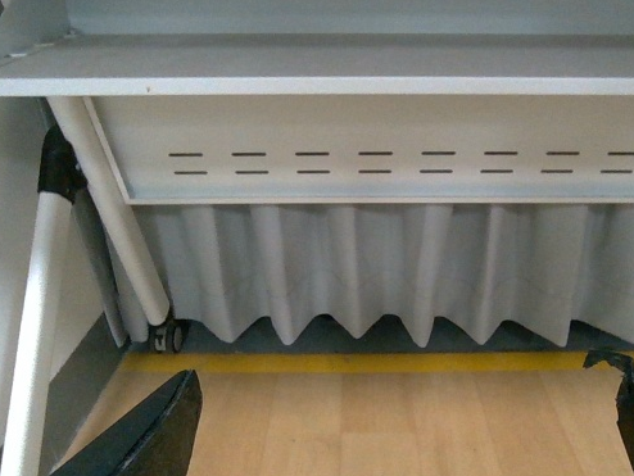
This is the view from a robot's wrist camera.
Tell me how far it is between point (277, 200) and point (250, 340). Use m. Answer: About 0.31 m.
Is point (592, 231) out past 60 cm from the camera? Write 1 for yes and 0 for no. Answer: 1
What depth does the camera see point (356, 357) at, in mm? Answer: About 911 mm.
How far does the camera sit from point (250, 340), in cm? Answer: About 96 cm.
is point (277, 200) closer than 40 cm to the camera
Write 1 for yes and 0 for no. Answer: 0
